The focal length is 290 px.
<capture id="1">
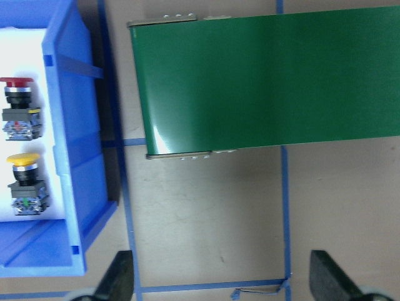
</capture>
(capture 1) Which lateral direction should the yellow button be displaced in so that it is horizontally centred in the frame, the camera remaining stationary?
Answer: right
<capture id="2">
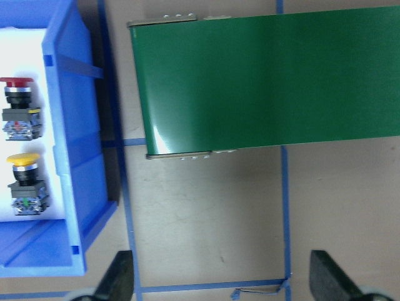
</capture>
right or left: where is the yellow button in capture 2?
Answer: left
